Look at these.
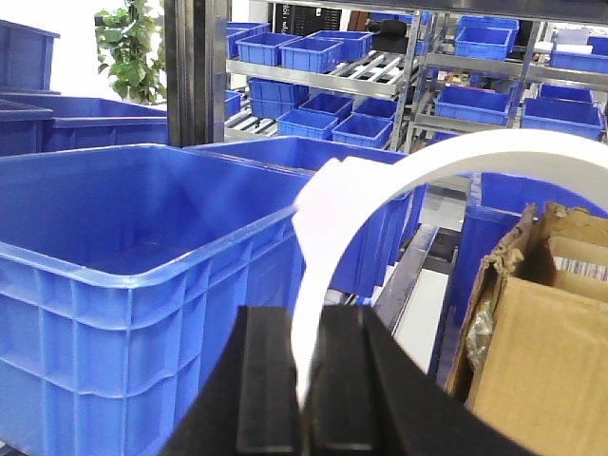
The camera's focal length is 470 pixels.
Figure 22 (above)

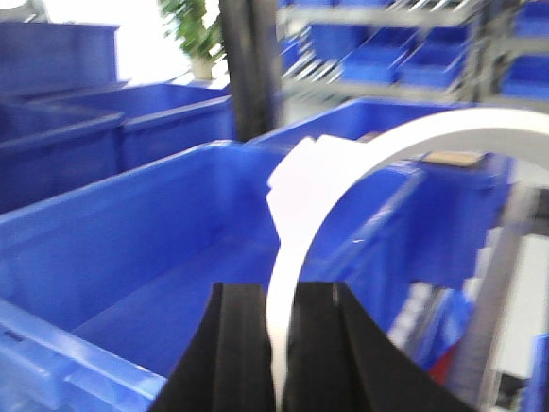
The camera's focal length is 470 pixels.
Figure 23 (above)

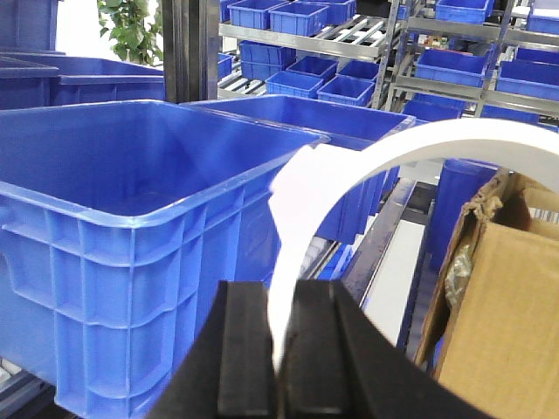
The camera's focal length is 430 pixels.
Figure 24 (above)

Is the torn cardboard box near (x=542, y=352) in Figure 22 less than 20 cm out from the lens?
no
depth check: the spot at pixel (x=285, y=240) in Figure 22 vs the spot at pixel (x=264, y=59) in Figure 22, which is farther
the spot at pixel (x=264, y=59) in Figure 22
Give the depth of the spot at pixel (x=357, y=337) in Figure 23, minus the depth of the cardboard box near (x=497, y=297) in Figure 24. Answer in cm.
-19.8 cm
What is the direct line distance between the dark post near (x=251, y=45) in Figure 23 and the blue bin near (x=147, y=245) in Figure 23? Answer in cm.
44.1 cm
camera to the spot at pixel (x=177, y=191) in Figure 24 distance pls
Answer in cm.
72.2 cm
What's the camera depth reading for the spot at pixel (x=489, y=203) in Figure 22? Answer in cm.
99.5 cm
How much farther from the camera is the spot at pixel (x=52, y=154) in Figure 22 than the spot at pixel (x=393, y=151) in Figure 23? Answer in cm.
44.6 cm
